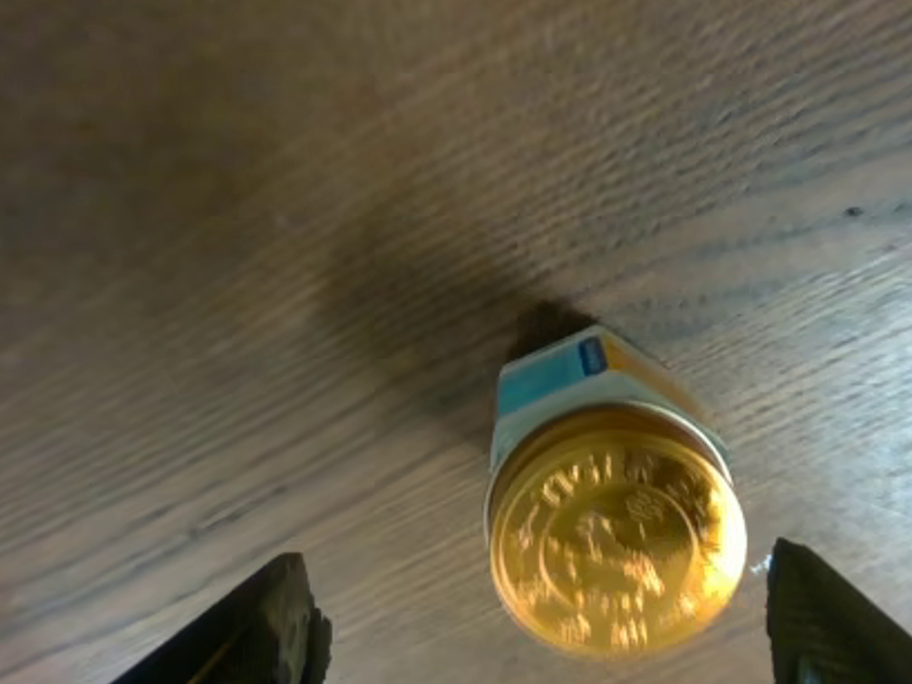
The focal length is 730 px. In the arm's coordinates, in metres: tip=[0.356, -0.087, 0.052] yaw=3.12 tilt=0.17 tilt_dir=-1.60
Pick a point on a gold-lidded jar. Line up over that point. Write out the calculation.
Gold-lidded jar: at (614, 520)
Going straight down, the gripper lands at: (510, 544)
Offset right in the image ≈ 0.015 m
Offset up in the image ≈ 0.004 m
Image right, in the arm's axes = (cos(yaw), sin(yaw)) = (cos(3.12), sin(3.12)) = (-1.000, 0.022)
Image up, in the arm's axes = (-sin(yaw), cos(yaw)) = (-0.022, -1.000)
Move = offset right × image right + offset up × image up = 0.015 × (-1.000, 0.022) + 0.004 × (-0.022, -1.000) = (-0.015, -0.004) m
Goal = tip + move = (0.356, -0.087) + (-0.015, -0.004) = (0.341, -0.091) m
Distance to move = √((-0.015)² + (-0.004)²) = 0.016 m
Lined up before the move (within 0.02 m)? 0.016 < 0.02, so yes
